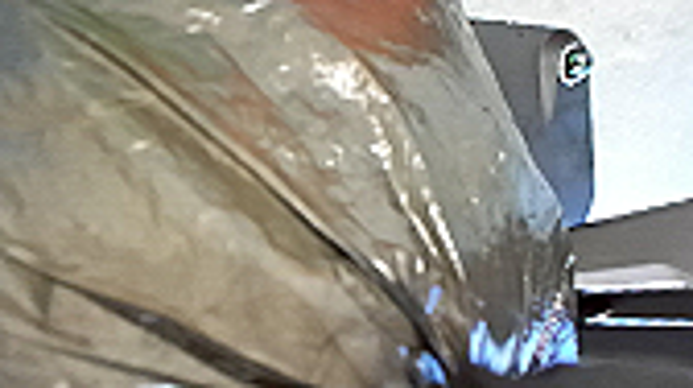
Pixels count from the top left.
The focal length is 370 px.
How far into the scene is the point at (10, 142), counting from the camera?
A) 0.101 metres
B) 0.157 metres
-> A
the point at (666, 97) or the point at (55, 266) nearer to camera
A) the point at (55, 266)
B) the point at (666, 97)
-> A
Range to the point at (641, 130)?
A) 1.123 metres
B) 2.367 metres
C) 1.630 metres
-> A
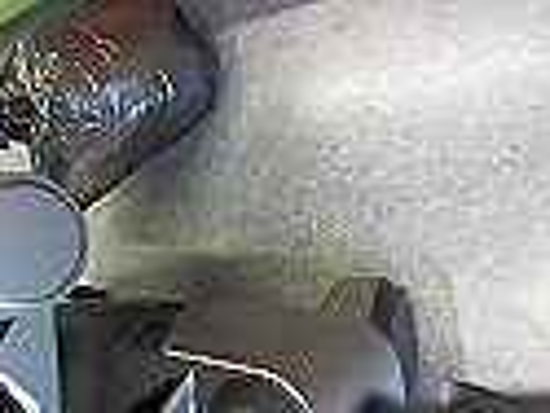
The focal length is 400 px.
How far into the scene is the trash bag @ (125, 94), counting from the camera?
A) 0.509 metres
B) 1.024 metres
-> A
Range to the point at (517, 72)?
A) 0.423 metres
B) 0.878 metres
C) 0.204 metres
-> A
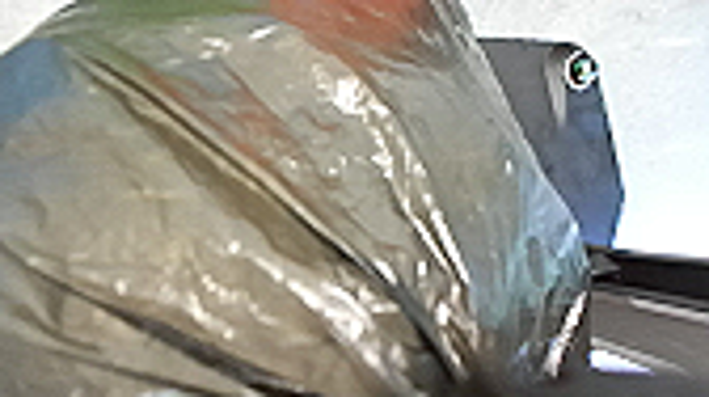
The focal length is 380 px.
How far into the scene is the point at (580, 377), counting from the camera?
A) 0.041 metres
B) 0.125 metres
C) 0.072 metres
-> C
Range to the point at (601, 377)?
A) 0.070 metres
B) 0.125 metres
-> A
